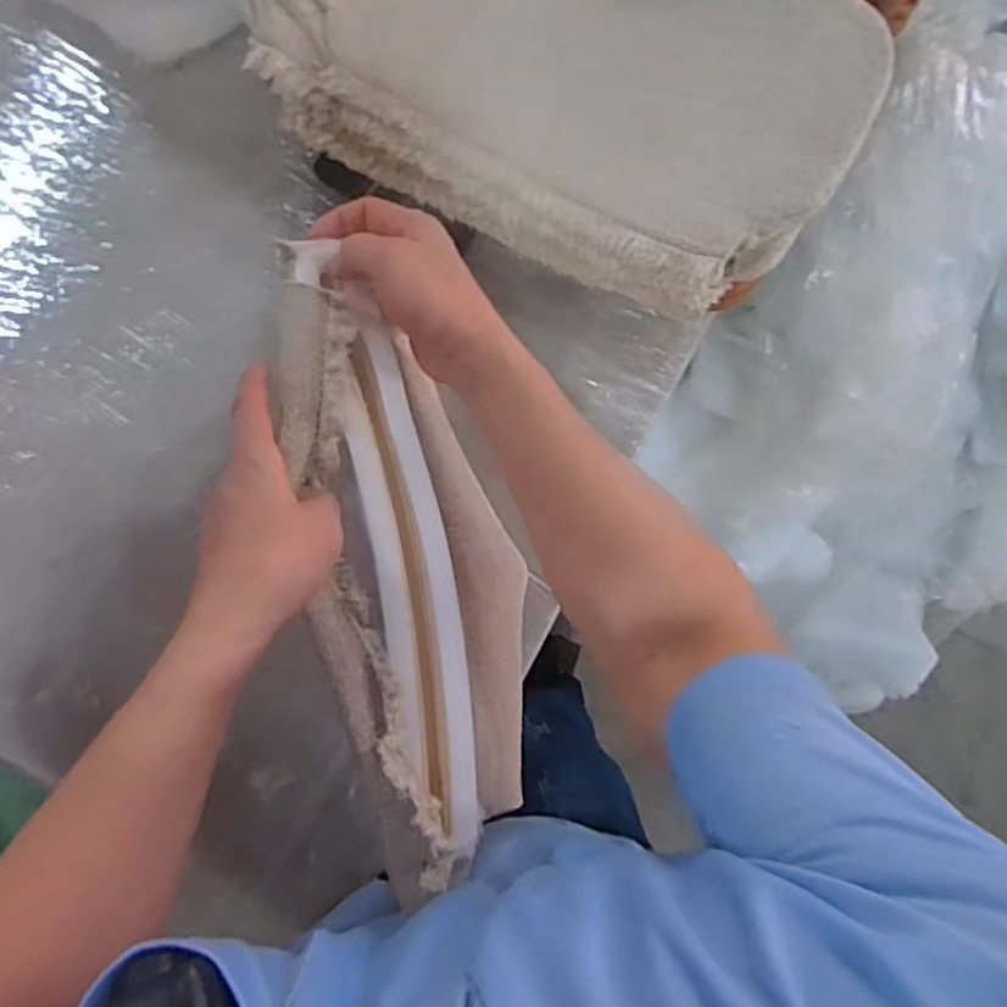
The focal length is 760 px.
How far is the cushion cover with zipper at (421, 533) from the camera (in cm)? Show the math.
Opposite edges: (283, 239), (471, 860)
Physical span ≈ 42.8 cm
Apparent span = √((471 - 283)² + (860 - 239)²) = 649 px
Distance = focal length × physical span / apparent span = 760 × 42.8 / 649 = 50.1 cm
